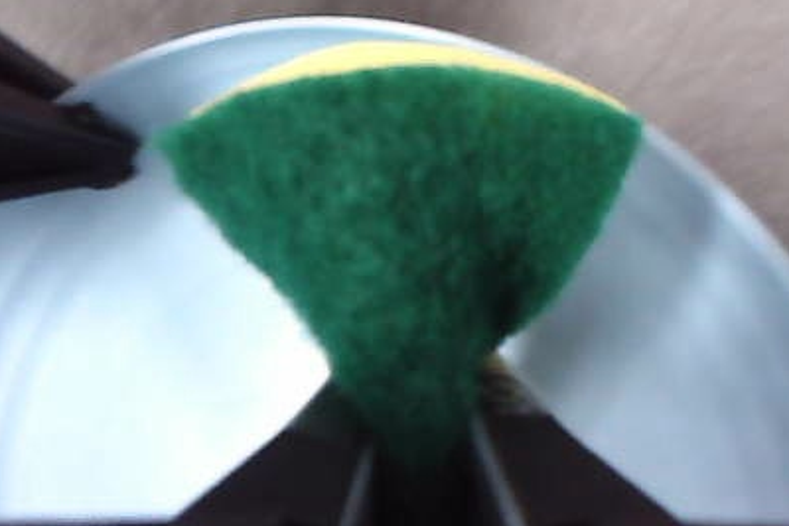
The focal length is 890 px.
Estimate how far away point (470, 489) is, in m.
0.107
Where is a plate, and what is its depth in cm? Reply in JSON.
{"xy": [68, 379], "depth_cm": 22.8}
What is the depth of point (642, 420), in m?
0.212
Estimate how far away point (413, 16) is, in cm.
31.2
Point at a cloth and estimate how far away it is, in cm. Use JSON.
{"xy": [405, 221], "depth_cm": 10.1}
